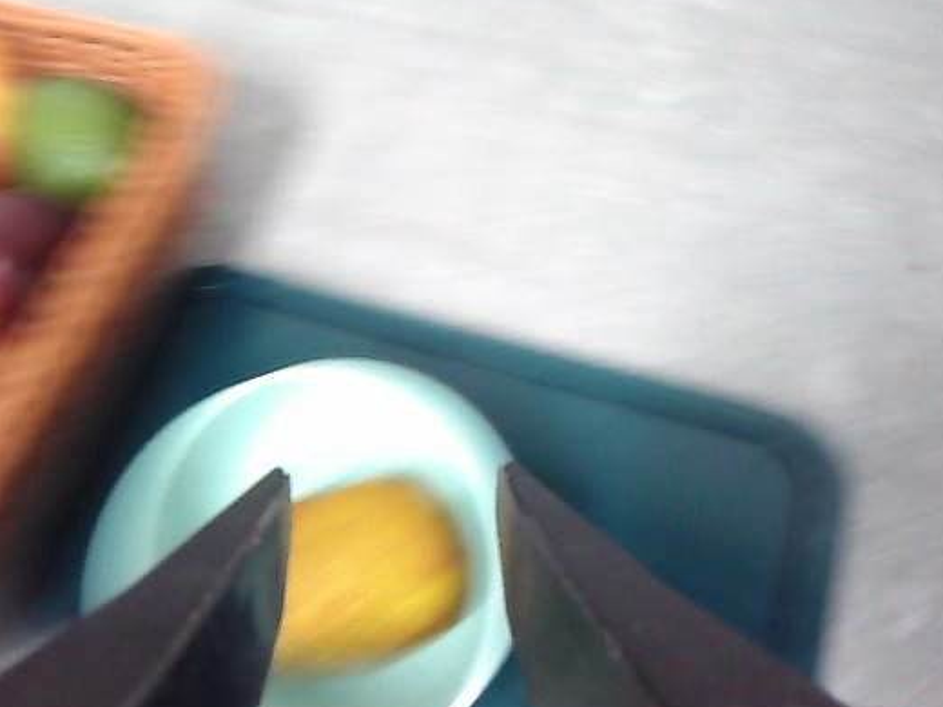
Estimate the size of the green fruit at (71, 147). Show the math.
Actual span: about 4.9 cm
Edge pixels: (63, 201), (83, 81)
Apparent span = sqrt((83 - 63)^2 + (201 - 81)^2) = 122 px
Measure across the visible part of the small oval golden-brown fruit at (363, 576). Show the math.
Actual span: about 5.2 cm
Edge pixels: (344, 487), (381, 659)
Apparent span = sqrt((381 - 344)^2 + (659 - 487)^2) = 176 px
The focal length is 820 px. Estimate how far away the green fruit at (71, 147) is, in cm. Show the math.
Depth = focal length * actual span / apparent span = 820 * 4.9 / 122 = 32.9 cm
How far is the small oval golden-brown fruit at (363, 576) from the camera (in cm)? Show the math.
Depth = focal length * actual span / apparent span = 820 * 5.2 / 176 = 24.2 cm
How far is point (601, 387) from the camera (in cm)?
29.7
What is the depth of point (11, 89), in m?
0.35
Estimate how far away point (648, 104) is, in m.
0.35
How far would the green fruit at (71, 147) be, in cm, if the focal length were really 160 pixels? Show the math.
Depth = focal length * actual span / apparent span = 160 * 4.9 / 122 = 6.4 cm
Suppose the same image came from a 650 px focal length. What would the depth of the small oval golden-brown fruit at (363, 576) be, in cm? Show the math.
Depth = focal length * actual span / apparent span = 650 * 5.2 / 176 = 19.2 cm
